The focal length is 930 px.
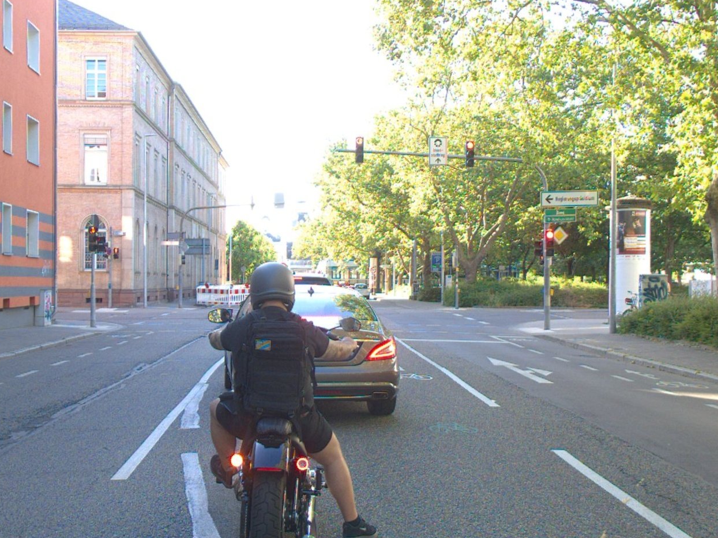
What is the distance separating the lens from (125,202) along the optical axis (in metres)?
47.7

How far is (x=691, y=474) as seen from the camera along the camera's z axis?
7.70 meters

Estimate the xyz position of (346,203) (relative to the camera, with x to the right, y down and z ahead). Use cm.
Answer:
(-106, -513, 7706)

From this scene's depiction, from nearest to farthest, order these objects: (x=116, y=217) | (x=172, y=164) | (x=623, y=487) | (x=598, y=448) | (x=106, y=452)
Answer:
1. (x=623, y=487)
2. (x=106, y=452)
3. (x=598, y=448)
4. (x=116, y=217)
5. (x=172, y=164)

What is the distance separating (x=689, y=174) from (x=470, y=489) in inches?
689

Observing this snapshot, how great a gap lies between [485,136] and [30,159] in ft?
88.4

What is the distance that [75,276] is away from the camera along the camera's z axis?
47573 millimetres

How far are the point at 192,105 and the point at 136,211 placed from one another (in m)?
19.5

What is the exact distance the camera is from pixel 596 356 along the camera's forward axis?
2058cm

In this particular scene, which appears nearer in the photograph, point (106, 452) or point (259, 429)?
point (259, 429)

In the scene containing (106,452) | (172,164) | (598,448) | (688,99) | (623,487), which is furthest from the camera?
(172,164)

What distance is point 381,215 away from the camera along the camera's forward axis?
7359 centimetres

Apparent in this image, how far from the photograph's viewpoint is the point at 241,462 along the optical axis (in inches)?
179

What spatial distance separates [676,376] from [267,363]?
13230 mm

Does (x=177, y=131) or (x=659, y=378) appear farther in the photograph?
(x=177, y=131)

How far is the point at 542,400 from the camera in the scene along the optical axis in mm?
12265

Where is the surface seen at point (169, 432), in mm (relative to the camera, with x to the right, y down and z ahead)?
(-1913, 1581, 9322)

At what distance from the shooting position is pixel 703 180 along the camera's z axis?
2207cm

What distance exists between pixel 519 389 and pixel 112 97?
38752 millimetres

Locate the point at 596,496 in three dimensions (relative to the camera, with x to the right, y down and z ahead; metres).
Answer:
(1.73, 1.58, 6.85)

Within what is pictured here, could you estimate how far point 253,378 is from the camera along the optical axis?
488 cm

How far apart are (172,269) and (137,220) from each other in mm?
11012
